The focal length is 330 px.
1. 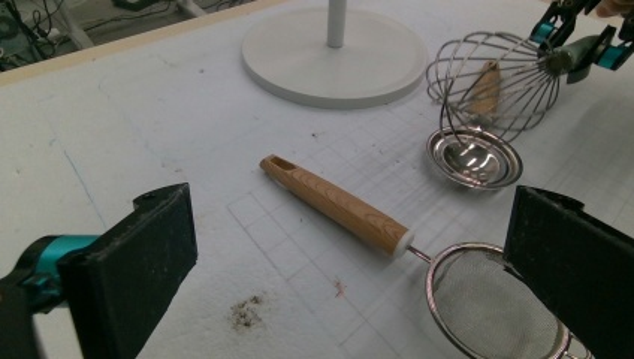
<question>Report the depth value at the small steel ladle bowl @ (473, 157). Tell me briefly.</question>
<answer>It's 25.6 cm away.</answer>
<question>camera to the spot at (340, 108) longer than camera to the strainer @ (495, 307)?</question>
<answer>yep</answer>
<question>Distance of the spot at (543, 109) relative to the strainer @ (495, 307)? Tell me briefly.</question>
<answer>Around 23.0 cm.</answer>
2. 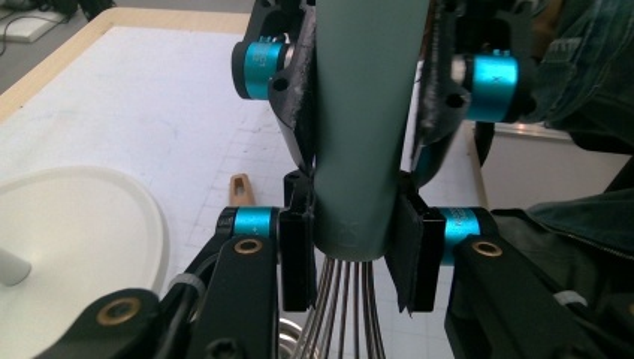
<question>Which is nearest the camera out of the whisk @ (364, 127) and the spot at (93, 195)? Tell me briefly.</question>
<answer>The whisk @ (364, 127) is nearer.</answer>
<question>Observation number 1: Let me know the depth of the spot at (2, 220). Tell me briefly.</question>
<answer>21.7 cm or so.</answer>
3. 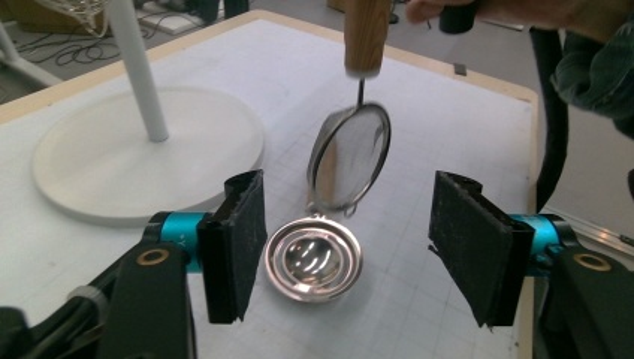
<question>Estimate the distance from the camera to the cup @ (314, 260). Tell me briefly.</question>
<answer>It's roughly 24.1 cm from the lens.</answer>
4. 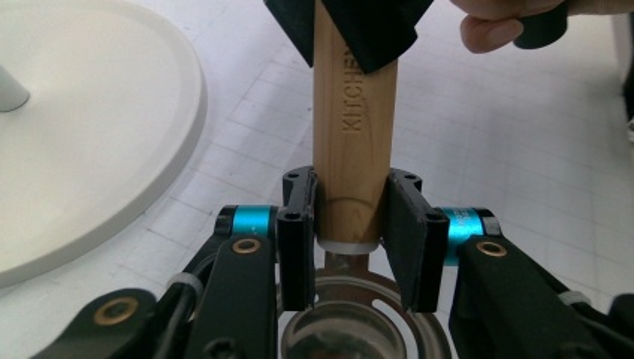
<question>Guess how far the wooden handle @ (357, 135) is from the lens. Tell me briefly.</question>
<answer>Roughly 8.8 cm from the viewpoint.</answer>
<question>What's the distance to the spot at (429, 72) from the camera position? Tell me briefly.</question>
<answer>23.2 cm, roughly.</answer>
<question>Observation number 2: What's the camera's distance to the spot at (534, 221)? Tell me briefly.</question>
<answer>The camera is 38.3 cm from the spot at (534, 221).</answer>
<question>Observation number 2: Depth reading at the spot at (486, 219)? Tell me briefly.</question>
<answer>Approximately 7.9 cm.</answer>
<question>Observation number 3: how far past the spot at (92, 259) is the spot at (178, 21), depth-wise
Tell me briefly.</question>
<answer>185.6 cm more distance.</answer>
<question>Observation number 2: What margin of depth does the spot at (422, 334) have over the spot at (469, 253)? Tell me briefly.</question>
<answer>The spot at (422, 334) is farther by 15.3 cm.</answer>
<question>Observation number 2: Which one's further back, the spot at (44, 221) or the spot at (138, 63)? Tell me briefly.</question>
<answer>The farther one is the spot at (138, 63).</answer>
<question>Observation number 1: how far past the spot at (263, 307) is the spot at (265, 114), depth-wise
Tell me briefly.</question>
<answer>11.4 cm behind.</answer>
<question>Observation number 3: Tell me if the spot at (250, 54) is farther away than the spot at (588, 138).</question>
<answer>nope</answer>
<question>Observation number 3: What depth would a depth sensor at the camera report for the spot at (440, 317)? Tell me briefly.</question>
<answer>It's roughly 23.1 cm from the lens.</answer>
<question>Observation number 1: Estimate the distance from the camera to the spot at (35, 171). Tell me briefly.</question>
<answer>Around 24.6 cm.</answer>
